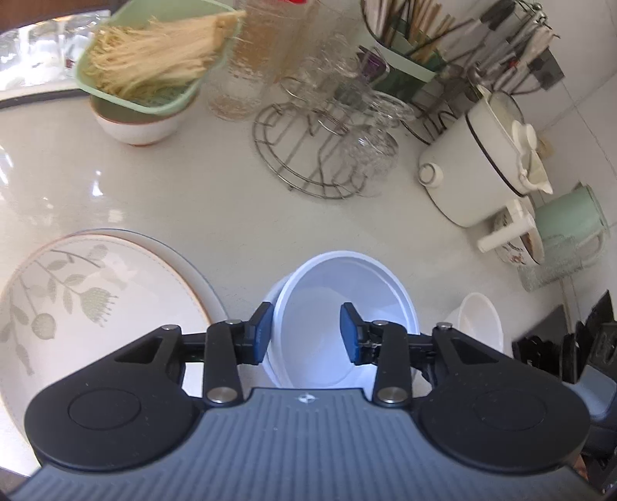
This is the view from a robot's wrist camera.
Query: How much distance separates the camera from the pale worktop located at column 192, row 192?
Result: ~10.9 inches
Query: Measure how far pixel column 324, row 125 and pixel column 501, row 436 are from each other.
Result: ~16.6 inches
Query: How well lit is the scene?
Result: Brightly and evenly lit
Query: If you measured from the camera, would the white pot located at column 481, row 162 or the leaf-patterned plate located at column 89, row 292 be closer?
Result: the leaf-patterned plate
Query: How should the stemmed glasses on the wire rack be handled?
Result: Gently, with a light grip, as they could break
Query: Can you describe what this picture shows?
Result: A two-fingered gripper reaches toward a pale bowl on a kitchen worktop, with a patterned plate, a rack of glasses, utensils and a green basket of noodles nearby.
